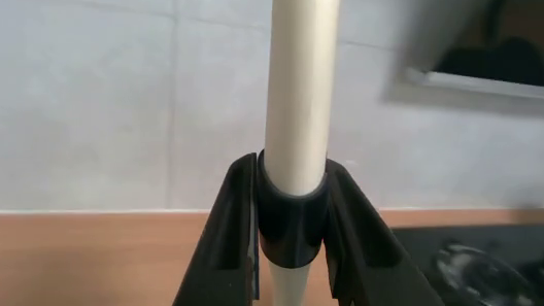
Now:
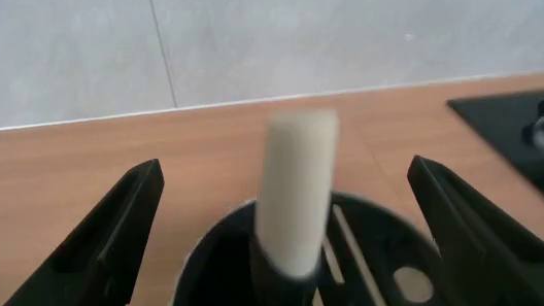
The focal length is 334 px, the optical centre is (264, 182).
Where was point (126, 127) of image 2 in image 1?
[122, 222]
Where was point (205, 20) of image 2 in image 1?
[205, 142]
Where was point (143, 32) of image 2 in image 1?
[152, 145]
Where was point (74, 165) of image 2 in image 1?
[77, 258]
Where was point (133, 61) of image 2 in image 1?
[136, 165]
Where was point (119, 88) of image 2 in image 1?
[117, 183]
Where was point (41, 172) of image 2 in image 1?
[45, 263]
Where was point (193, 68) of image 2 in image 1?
[186, 175]
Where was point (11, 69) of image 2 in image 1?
[23, 159]
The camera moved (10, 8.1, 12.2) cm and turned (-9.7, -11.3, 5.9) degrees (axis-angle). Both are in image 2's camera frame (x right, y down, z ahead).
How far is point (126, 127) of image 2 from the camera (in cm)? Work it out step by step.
In image 1: (122, 222)
Lens distortion: small
Without the rotation = (122, 222) rotated by (9.7, 11.3, -5.9) degrees = (197, 175)
Parallax in x = 197 - 126 = 71 px
Pixels from centre = 197 - 264 = -67 px
Depth = (focal length * move right - pixels from centre * move ahead) / parallax = (334 * 10 - (-67) * 12.2) / 71 = (3340 - (-817.4)) / 71 = 4157.4 / 71 = 58.6 cm
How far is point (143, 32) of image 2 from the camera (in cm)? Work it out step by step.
In image 1: (152, 145)
Lens distortion: small
Without the rotation = (152, 145) rotated by (9.7, 11.3, -5.9) degrees = (213, 98)
Parallax in x = 213 - 143 = 70 px
Pixels from centre = 213 - 264 = -51 px
Depth = (focal length * move right - pixels from centre * move ahead) / parallax = (334 * 10 - (-51) * 12.2) / 70 = (3340 - (-622.2)) / 70 = 3962.2 / 70 = 56.6 cm
